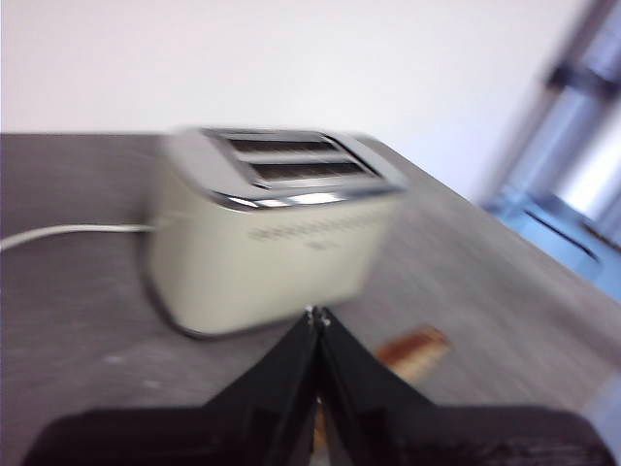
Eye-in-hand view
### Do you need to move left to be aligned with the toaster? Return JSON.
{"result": true}

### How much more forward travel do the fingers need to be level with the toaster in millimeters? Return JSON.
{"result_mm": 245}

